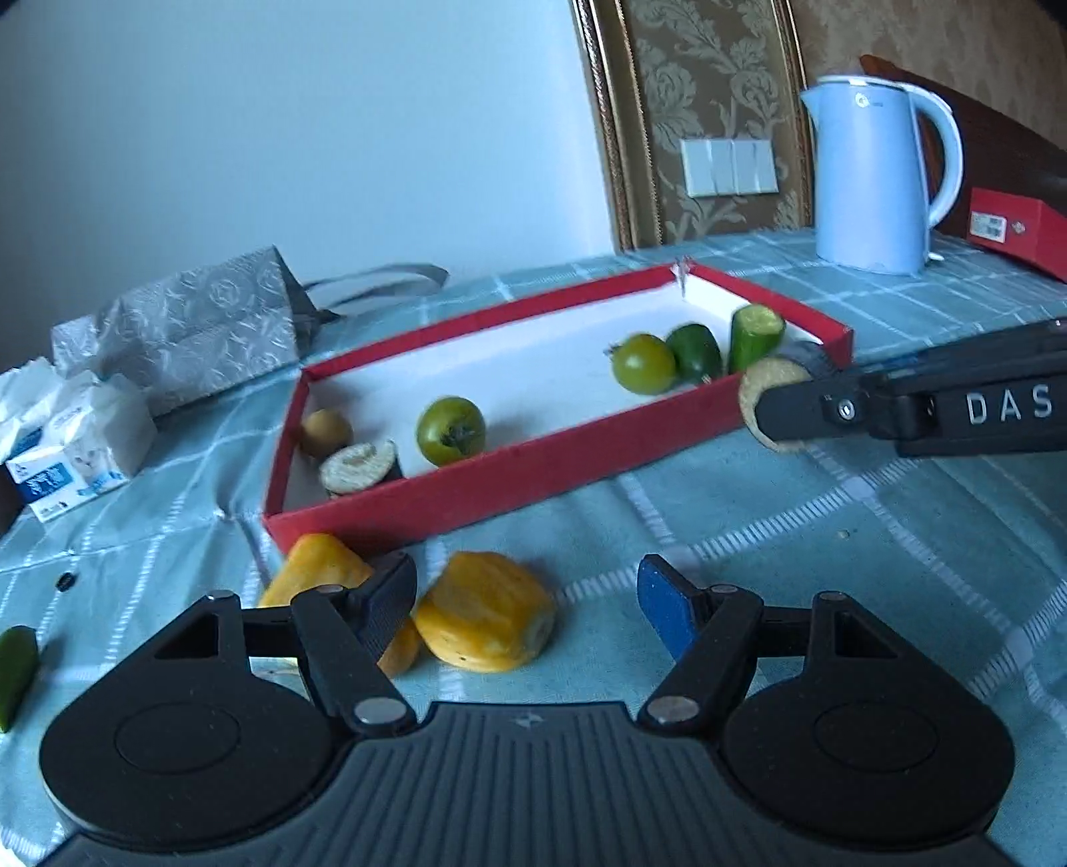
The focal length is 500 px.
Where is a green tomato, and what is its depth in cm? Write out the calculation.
Position in the image: (450, 431)
Opposite edges: (417, 441), (483, 417)
Size in the image = sqrt((483 - 417)**2 + (441 - 417)**2) = 70 px
Physical size ~ 3.3 cm
Depth = focal length * physical size / size in the image = 500 * 3.3 / 70 = 23.6 cm
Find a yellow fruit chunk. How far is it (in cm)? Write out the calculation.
Position in the image: (487, 615)
Opposite edges: (437, 581), (539, 653)
Size in the image = sqrt((539 - 437)**2 + (653 - 581)**2) = 125 px
Physical size ~ 3.9 cm
Depth = focal length * physical size / size in the image = 500 * 3.9 / 125 = 15.6 cm
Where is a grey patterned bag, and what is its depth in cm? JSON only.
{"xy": [191, 335], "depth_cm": 39.6}
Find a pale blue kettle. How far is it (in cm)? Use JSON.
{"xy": [875, 215], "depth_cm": 40.8}
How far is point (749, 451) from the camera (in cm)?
21.9
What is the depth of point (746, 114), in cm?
60.0
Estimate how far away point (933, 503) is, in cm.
16.2
